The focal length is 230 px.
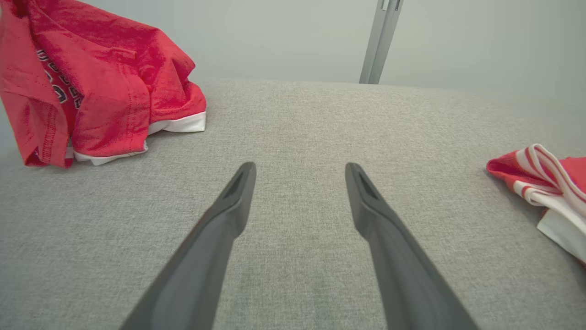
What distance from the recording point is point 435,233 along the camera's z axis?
173mm

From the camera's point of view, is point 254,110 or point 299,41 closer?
point 254,110

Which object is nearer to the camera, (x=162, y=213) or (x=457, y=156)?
(x=162, y=213)

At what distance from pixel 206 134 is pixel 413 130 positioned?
246mm

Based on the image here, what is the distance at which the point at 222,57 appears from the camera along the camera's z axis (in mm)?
617

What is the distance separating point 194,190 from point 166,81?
12.0 centimetres

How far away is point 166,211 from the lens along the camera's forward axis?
0.565 feet

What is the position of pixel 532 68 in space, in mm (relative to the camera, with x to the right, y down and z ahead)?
(828, -316, 723)

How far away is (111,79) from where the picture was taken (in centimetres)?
19.7

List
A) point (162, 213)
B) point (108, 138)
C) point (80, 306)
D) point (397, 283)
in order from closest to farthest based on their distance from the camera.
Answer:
point (397, 283) < point (80, 306) < point (162, 213) < point (108, 138)

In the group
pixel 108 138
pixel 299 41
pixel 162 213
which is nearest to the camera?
pixel 162 213

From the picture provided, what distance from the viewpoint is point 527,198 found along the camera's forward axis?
7.18 inches

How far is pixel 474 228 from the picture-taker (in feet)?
0.581

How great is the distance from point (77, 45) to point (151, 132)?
9.8 cm

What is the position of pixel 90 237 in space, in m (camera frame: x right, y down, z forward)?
(-0.144, 0.055, 0.153)

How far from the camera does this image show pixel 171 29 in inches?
21.63

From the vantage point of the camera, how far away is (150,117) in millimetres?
218

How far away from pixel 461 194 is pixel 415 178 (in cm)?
4.2

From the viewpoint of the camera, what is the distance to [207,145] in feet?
0.758

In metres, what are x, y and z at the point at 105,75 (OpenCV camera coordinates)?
(-0.168, -0.076, 0.195)

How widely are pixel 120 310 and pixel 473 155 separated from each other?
1.116ft

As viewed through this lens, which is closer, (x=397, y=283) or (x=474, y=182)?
(x=397, y=283)

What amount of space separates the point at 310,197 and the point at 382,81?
2.144ft
